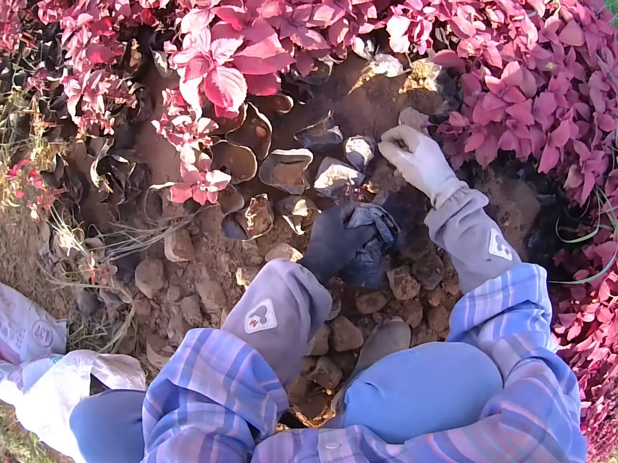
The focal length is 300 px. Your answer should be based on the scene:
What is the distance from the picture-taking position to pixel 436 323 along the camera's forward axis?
0.541 m

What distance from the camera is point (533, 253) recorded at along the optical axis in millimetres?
568

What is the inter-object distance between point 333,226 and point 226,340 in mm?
197

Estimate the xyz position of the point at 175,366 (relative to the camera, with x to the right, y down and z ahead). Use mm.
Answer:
(-129, 128, 239)

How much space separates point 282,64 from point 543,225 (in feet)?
2.219

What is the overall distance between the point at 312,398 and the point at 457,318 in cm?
36.9

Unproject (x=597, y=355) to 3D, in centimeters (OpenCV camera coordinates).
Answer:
(61.5, 30.0, 36.9)

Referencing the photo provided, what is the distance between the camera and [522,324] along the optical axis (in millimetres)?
276

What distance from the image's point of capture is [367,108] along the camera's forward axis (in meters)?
0.520

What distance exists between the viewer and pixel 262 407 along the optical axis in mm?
275

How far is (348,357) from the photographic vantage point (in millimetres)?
553

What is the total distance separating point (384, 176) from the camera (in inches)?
19.58

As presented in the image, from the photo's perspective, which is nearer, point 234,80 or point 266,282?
point 234,80

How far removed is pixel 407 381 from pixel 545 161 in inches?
14.75

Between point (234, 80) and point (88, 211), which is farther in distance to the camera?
point (88, 211)

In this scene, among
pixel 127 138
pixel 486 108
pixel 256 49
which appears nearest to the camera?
pixel 256 49

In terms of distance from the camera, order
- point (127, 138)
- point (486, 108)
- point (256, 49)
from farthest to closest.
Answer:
point (127, 138)
point (486, 108)
point (256, 49)

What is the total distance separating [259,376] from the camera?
0.284 metres

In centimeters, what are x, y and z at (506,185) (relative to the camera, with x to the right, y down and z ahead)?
(45.6, -10.1, 57.0)

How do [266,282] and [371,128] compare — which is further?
[371,128]

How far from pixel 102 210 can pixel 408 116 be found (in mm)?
650

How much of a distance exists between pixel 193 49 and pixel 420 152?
0.313 m

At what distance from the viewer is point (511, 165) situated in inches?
19.62
